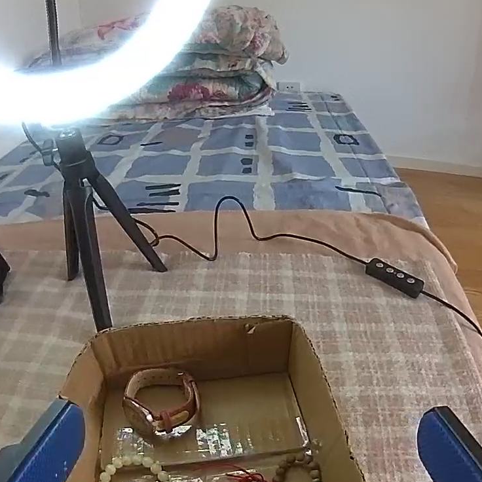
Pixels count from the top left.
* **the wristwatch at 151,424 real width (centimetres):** 6
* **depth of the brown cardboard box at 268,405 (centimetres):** 30
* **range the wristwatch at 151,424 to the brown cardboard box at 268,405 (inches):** 4
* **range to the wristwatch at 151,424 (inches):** 11
